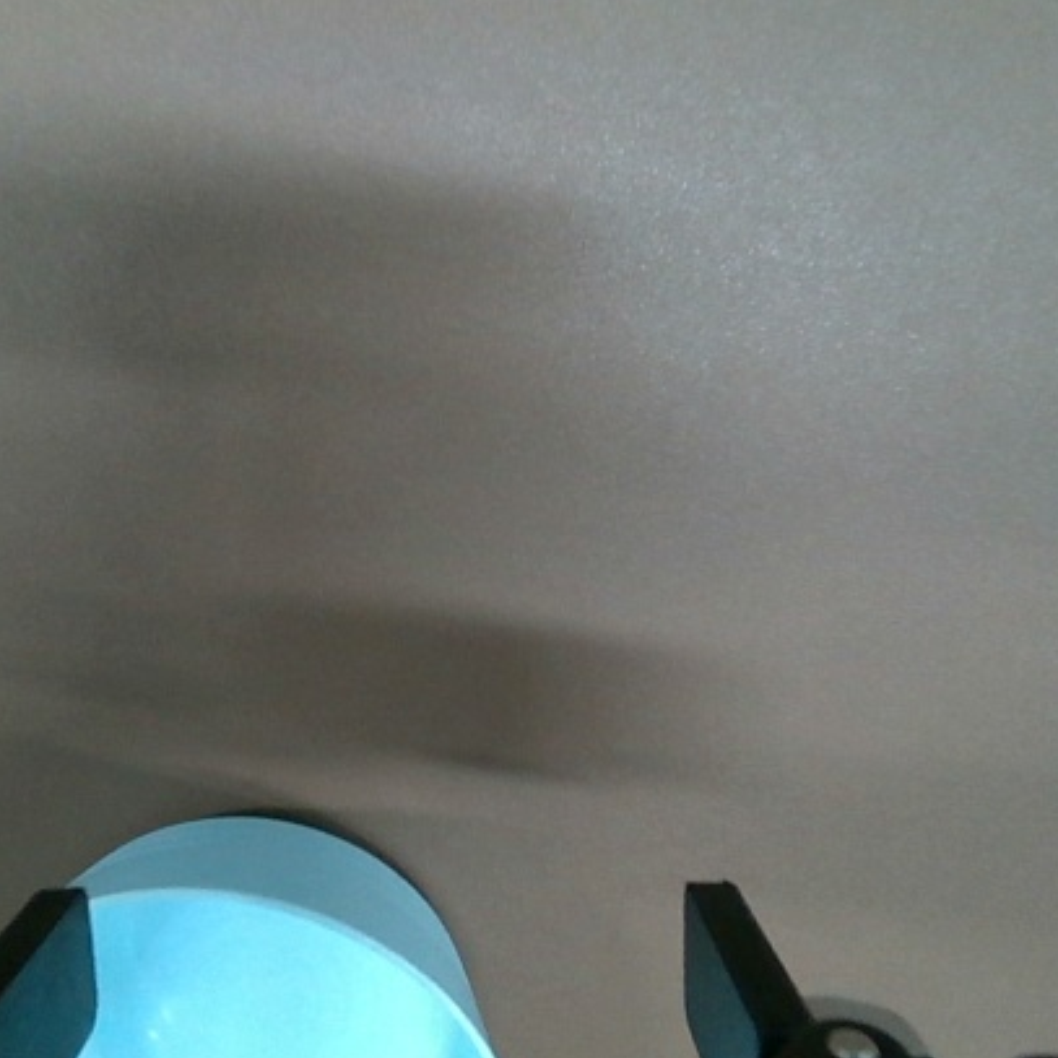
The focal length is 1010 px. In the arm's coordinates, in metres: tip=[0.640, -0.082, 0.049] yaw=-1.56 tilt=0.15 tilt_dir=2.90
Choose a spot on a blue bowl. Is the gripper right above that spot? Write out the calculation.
Blue bowl: at (243, 1017)
Spot straight below the gripper: (413, 744)
Error right in the picture ≈ -0.042 m
Error up in the picture ≈ -0.069 m
Picture right, in the arm's axes = (cos(yaw), sin(yaw)) = (cos(-1.56), sin(-1.56)) = (0.011, -1.000)
Picture up, in the arm's axes = (-sin(yaw), cos(yaw)) = (1.000, 0.011)
Move = error right * picture right + error up * picture up = -0.042 * (0.011, -1.000) + (-0.069) * (1.000, 0.011) = (-0.069, 0.041) m
Goal = tip + move = (0.640, -0.082) + (-0.069, 0.041) = (0.571, -0.041) m
Length of the move = sqrt((-0.069)^2 + 0.041^2) = 0.080 m
Lined up (within 0.02 m)? 0.080 >= 0.02, so no
